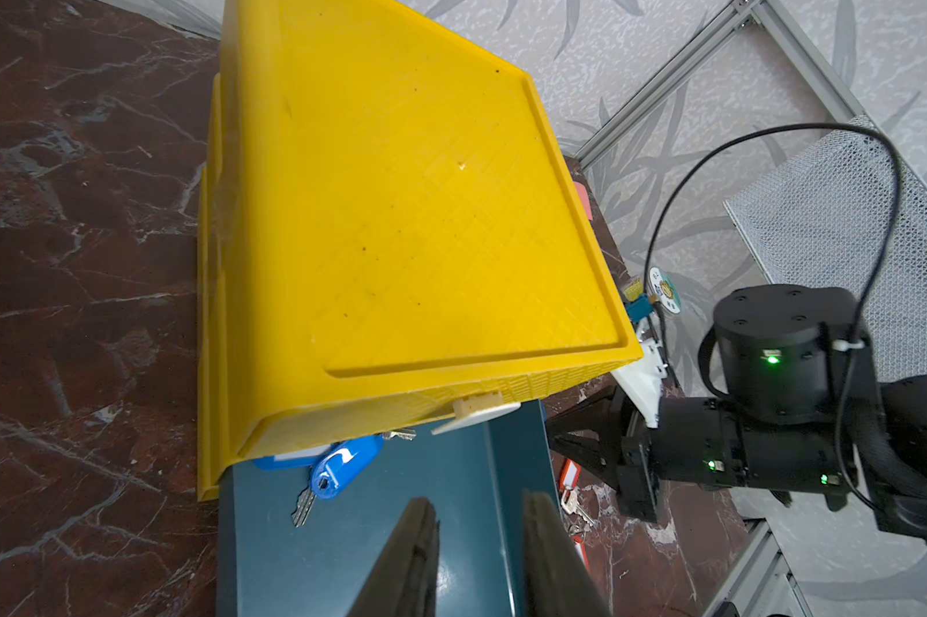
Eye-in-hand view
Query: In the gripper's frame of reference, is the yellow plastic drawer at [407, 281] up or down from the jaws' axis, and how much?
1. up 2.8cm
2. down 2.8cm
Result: 1.
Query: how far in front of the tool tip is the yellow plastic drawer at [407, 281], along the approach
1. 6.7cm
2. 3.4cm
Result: 1.
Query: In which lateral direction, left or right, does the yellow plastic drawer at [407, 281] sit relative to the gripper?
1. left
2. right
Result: 1.
